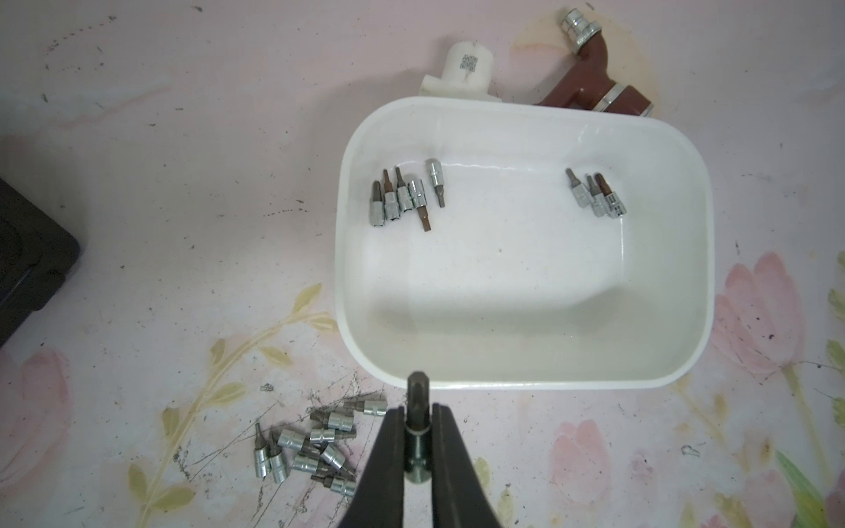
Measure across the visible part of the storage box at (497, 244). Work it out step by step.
Real span ≈ 24.4 cm
Endpoints: (335, 239), (714, 252)
Apparent span = √((714 - 335)² + (252 - 239)²) = 379 px
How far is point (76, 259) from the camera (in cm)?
21.5
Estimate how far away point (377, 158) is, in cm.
21.6
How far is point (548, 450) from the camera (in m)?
0.248
